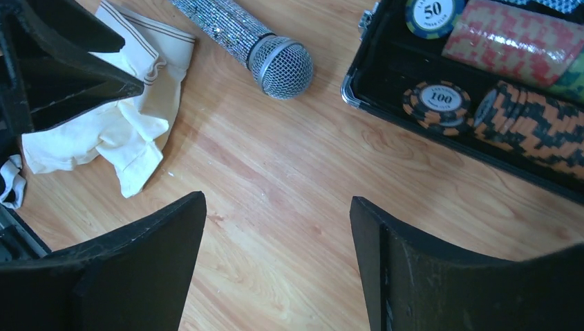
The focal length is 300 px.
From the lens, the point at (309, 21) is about 26.9 cm away.
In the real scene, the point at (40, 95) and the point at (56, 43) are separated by 4.4 cm, point to point.
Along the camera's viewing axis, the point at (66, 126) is 33.1 cm out.
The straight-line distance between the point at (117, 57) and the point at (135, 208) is 17.8 cm.
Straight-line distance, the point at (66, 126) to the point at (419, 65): 37.1 cm.
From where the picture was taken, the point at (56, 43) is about 15.3 cm away.
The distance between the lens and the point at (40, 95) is 17.7 cm.
